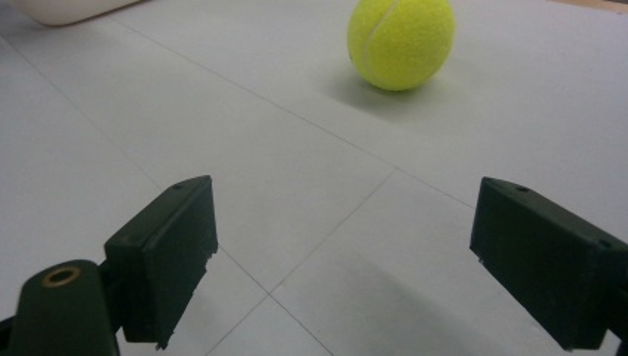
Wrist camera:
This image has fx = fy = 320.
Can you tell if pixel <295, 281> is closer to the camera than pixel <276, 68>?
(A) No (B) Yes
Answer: B
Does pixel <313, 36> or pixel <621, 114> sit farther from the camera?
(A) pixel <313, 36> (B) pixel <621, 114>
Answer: A
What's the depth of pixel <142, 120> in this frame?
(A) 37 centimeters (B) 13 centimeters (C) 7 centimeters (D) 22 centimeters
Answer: D
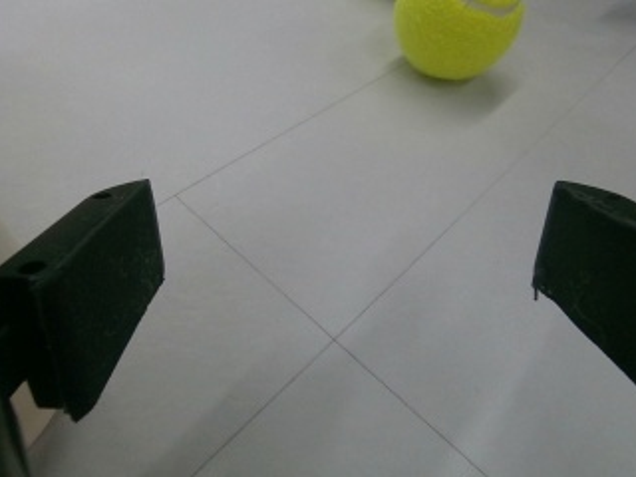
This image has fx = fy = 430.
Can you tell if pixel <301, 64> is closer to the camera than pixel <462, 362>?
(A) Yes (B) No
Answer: B
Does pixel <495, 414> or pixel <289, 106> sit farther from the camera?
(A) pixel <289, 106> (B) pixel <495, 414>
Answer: A
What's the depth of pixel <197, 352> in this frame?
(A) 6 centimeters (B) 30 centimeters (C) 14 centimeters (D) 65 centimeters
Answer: C
